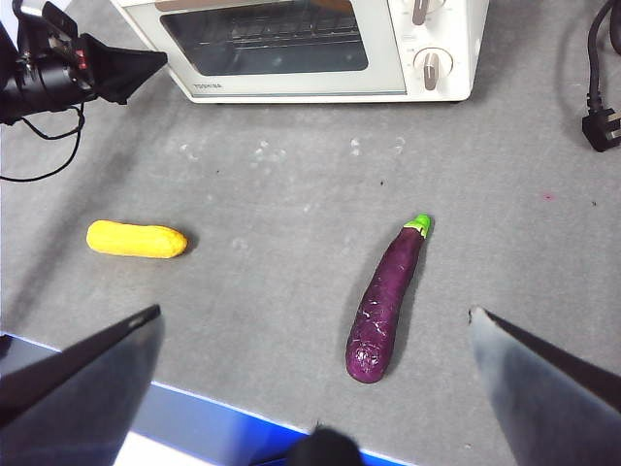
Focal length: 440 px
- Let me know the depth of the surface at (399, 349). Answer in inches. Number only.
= 15.1
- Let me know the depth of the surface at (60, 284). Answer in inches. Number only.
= 21.5
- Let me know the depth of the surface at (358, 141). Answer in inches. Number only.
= 19.9
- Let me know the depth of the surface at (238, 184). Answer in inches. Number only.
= 20.9
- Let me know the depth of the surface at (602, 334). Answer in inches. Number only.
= 13.4
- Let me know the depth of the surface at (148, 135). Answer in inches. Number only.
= 24.8
